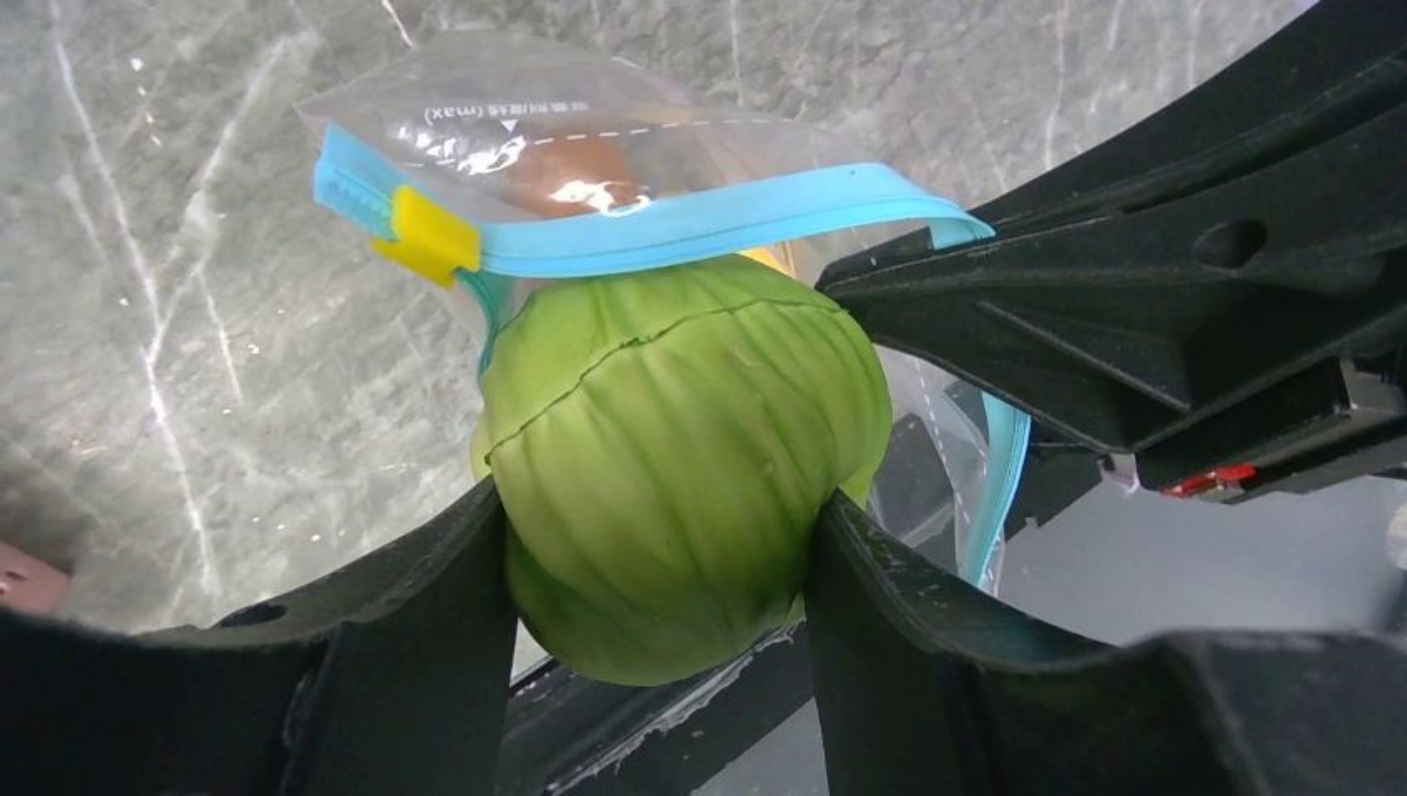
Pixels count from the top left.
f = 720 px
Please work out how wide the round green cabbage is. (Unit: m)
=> Just about 0.070 m.
